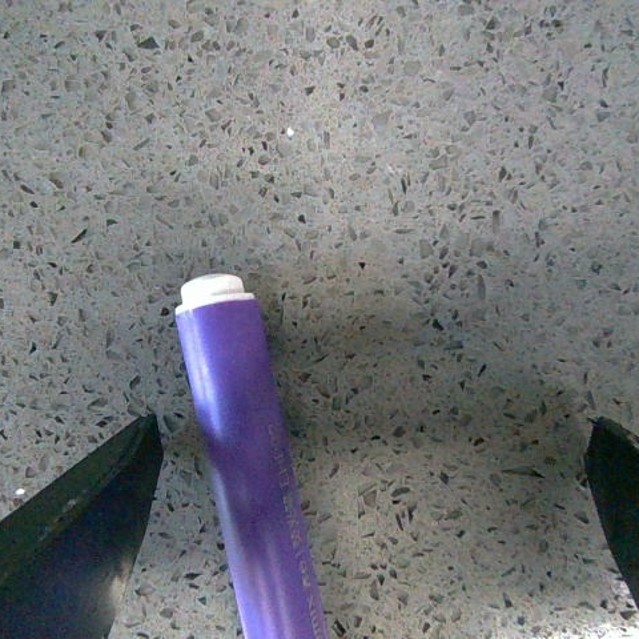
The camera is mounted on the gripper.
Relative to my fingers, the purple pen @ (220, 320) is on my left.
